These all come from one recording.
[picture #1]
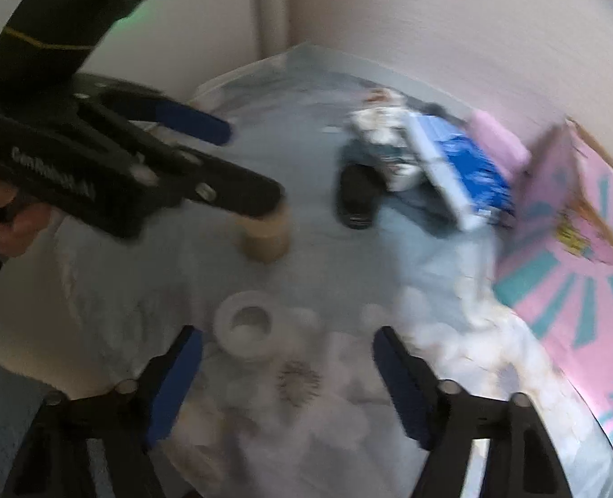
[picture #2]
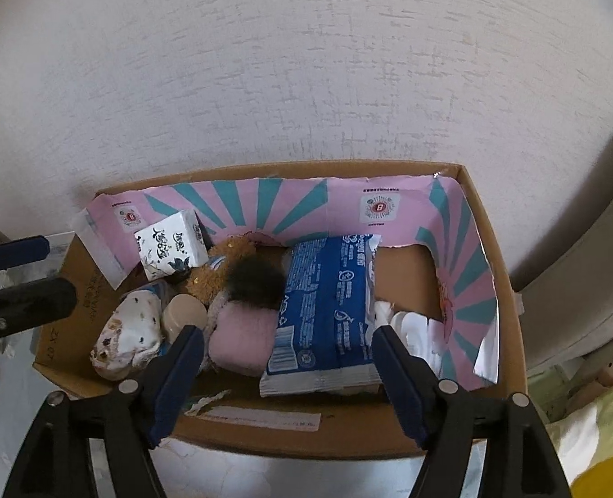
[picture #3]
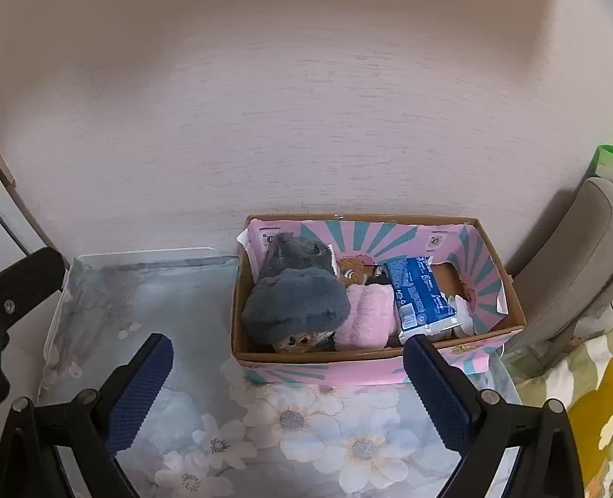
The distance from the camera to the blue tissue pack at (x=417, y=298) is 34 cm.
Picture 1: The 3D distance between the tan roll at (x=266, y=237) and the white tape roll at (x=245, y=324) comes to 5 cm.
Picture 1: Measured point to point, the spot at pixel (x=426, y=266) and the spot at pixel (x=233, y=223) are 15 cm apart.
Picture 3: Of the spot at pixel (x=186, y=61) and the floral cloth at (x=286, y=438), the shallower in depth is the spot at pixel (x=186, y=61).
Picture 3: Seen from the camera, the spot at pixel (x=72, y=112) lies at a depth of 20 cm.
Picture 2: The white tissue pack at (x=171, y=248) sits 20 cm from the camera.
